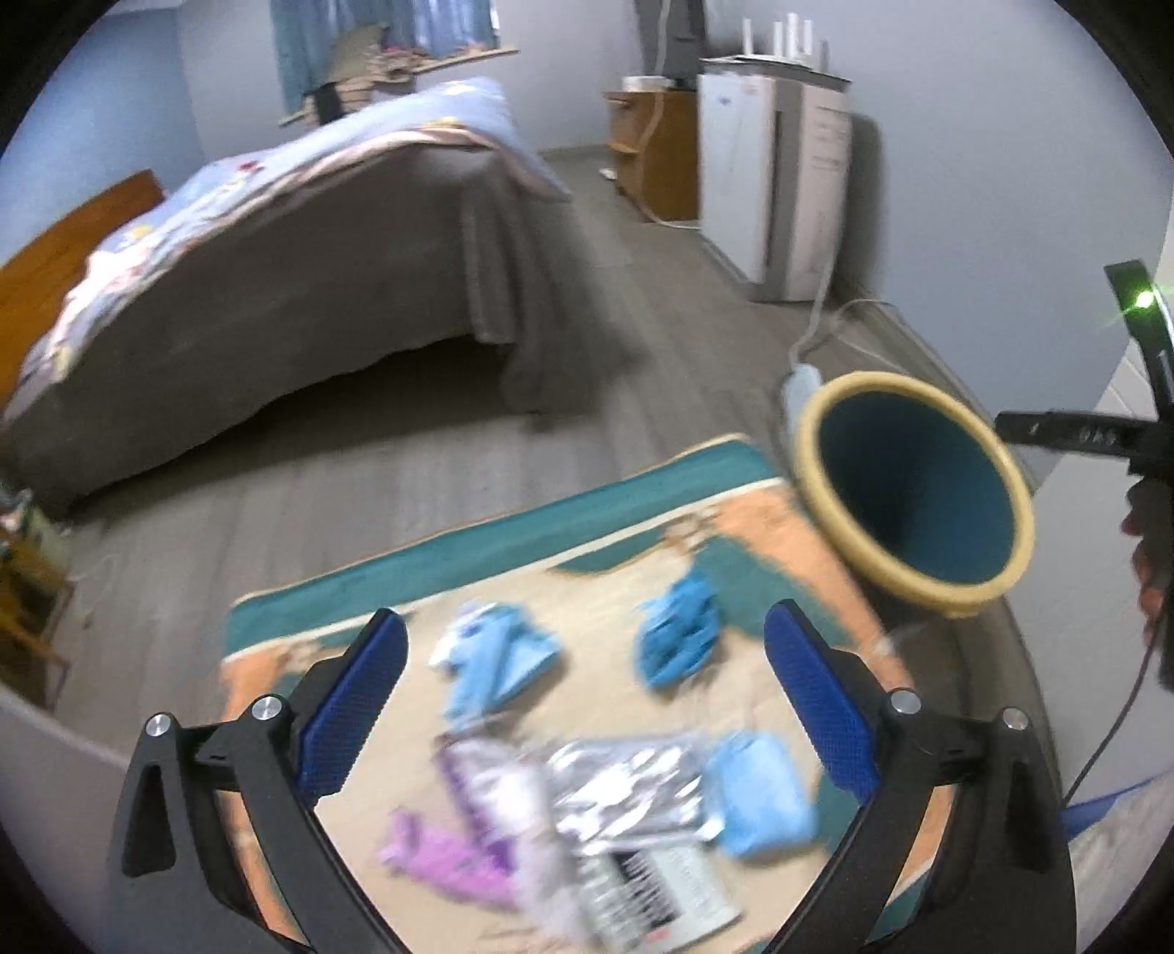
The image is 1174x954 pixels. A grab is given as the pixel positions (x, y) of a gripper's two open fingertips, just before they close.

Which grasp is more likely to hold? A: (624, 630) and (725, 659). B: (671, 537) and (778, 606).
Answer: A

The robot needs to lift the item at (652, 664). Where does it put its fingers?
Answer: [[638, 602], [715, 676]]

